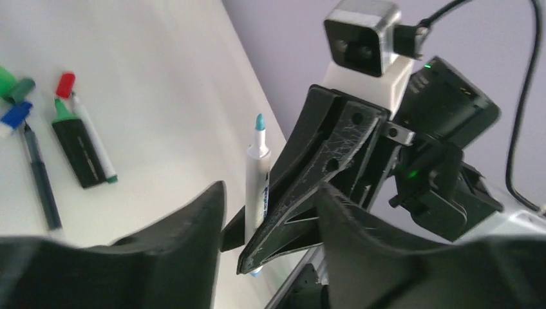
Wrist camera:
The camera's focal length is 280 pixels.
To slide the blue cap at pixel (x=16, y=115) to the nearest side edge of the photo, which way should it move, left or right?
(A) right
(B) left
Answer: (B)
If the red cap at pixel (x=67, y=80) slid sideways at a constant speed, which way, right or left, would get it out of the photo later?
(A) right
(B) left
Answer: (A)
